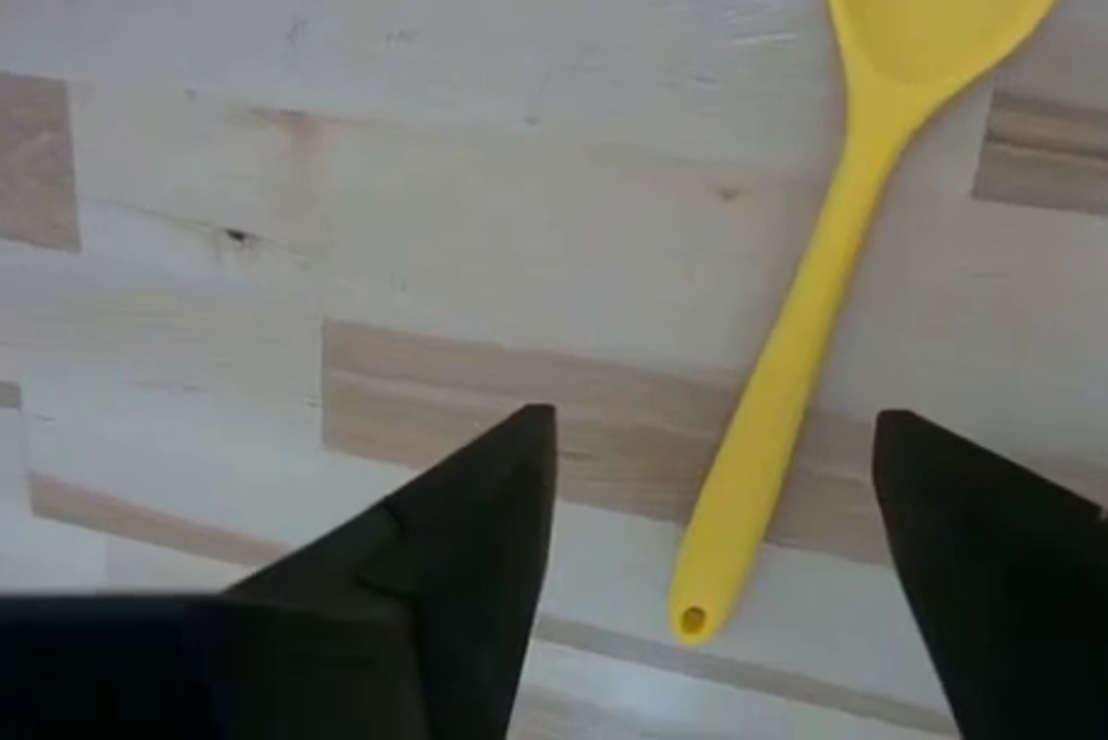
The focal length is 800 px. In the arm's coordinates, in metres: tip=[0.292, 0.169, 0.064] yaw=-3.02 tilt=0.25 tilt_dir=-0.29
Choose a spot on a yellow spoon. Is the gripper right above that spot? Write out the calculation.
Yellow spoon: pixel (840, 279)
Spot straight below the gripper: (767, 299)
Error right in the image ≈ 0.016 m
Error up in the image ≈ 0.007 m
Image right, in the arm's axes = (cos(yaw), sin(yaw)) = (cos(-3.02), sin(-3.02)) = (-0.993, -0.121)
Image up, in the arm's axes = (-sin(yaw), cos(yaw)) = (0.121, -0.993)
Move = error right · image right + error up · image up = 0.016 · (-0.993, -0.121) + 0.007 · (0.121, -0.993) = (-0.015, -0.009) m
Goal = tip + move = (0.292, 0.169) + (-0.015, -0.009) = (0.277, 0.160) m
Length of the move = √((-0.015)² + (-0.009)²) = 0.017 m
Lined up (within 0.02 m)? 0.017 < 0.02, so yes
